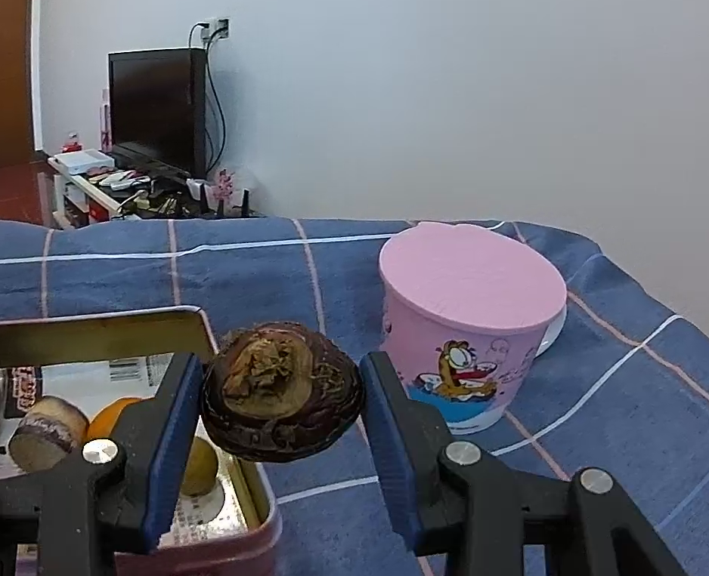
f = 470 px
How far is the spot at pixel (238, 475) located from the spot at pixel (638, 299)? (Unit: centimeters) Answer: Somewhere around 27.6cm.
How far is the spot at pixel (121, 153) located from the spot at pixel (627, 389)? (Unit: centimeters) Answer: Somewhere around 204.8cm.
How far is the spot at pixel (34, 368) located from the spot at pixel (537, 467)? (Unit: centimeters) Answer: Somewhere around 28.4cm.
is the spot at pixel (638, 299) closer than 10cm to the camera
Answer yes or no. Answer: no
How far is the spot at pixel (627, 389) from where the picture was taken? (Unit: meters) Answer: 0.232m or so.
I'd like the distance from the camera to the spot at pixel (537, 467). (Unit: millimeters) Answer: Around 222mm.
